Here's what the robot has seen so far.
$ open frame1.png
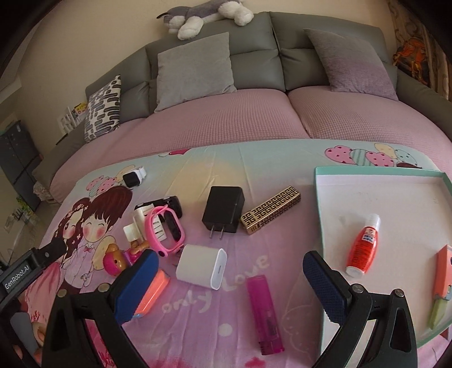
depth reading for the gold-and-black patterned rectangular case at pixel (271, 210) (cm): 20
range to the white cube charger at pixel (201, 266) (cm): 16
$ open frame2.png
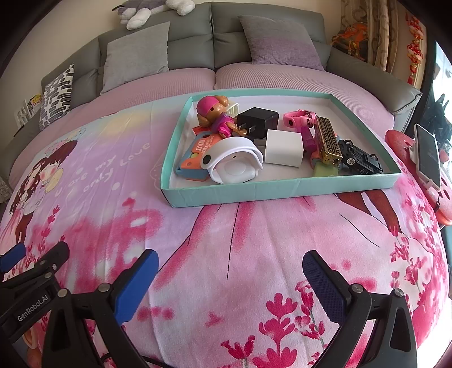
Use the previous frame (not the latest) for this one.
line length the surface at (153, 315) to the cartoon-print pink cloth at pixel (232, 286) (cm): 10
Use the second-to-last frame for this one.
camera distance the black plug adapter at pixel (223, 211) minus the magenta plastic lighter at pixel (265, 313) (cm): 7
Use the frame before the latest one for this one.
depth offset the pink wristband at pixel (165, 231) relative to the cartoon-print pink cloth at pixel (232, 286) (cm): 7
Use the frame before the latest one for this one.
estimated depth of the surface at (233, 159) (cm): 30
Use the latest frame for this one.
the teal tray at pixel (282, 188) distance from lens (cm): 15
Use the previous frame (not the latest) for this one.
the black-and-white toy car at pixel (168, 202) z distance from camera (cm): 23
